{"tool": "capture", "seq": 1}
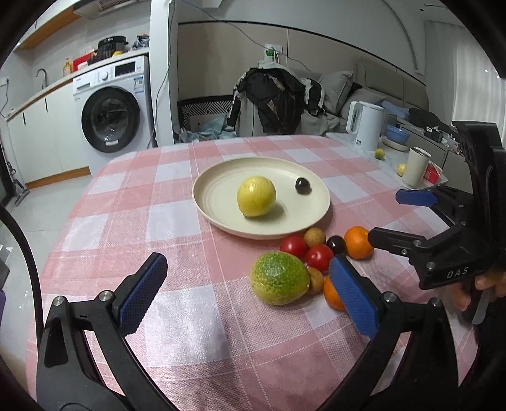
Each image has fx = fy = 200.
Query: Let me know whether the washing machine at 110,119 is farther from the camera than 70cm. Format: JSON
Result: {"value": true}
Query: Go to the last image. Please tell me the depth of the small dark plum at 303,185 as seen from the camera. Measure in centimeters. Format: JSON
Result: {"value_cm": 29}
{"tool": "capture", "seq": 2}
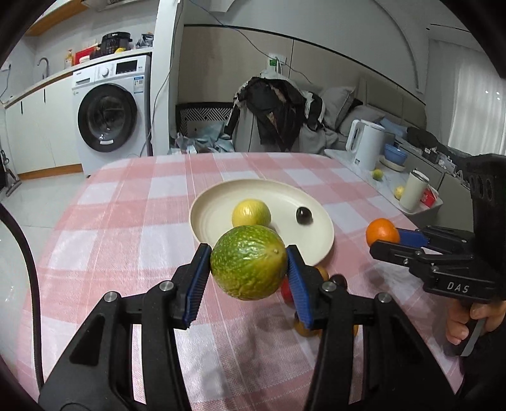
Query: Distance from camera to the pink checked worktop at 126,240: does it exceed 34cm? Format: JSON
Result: {"value": false}
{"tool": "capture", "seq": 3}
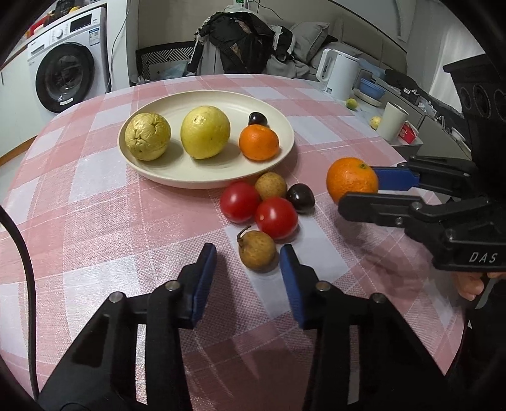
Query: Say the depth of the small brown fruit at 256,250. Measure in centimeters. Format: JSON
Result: {"value_cm": 11}
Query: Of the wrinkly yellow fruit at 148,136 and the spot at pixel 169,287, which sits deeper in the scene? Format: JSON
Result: {"value": "wrinkly yellow fruit at 148,136"}
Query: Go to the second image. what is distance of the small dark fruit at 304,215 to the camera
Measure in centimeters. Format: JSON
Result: {"value_cm": 28}
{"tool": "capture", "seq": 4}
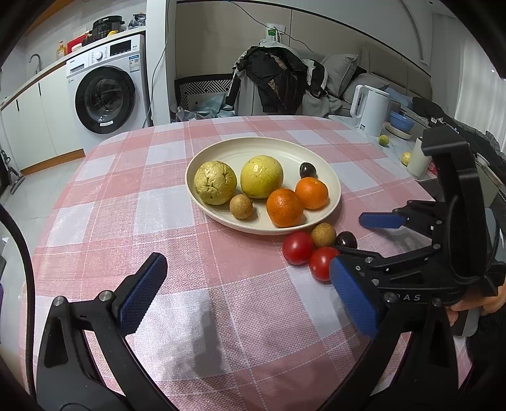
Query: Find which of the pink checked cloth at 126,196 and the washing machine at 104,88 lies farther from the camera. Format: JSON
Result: {"value": "washing machine"}
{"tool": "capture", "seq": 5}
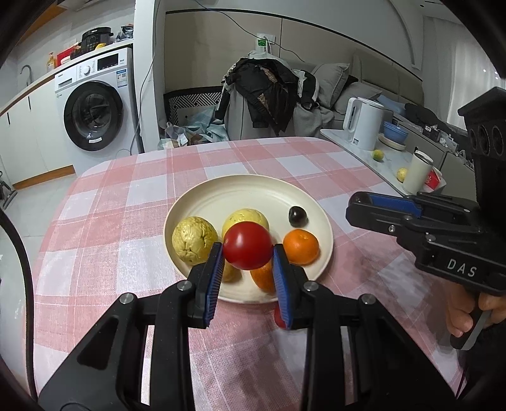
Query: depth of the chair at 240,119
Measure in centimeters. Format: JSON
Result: {"value_cm": 107}
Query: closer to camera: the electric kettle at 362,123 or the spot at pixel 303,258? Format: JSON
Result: {"value": "spot at pixel 303,258"}
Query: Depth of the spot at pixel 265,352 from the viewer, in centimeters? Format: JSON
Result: {"value_cm": 13}
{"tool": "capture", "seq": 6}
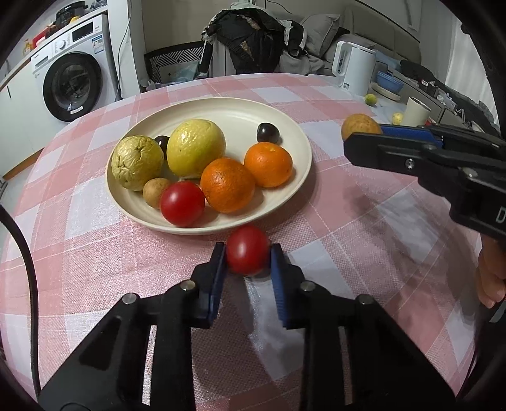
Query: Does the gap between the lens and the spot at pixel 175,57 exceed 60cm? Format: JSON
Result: {"value": true}
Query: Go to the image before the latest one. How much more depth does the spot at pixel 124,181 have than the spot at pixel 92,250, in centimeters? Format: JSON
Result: {"value_cm": 12}
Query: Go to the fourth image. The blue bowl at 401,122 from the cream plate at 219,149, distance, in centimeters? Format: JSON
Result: {"value_cm": 110}
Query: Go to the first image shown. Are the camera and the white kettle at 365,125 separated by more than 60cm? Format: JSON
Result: {"value": true}
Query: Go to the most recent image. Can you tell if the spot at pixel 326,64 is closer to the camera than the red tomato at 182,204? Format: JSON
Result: {"value": false}
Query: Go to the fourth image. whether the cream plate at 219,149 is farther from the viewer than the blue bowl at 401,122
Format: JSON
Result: {"value": false}
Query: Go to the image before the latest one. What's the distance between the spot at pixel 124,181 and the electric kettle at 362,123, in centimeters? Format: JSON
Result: {"value_cm": 88}
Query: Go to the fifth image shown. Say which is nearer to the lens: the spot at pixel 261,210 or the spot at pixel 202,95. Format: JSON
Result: {"value": "spot at pixel 261,210"}
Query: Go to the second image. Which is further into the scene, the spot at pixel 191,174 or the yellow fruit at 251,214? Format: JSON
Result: {"value": "spot at pixel 191,174"}
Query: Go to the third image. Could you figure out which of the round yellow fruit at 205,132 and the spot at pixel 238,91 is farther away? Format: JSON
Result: {"value": "spot at pixel 238,91"}
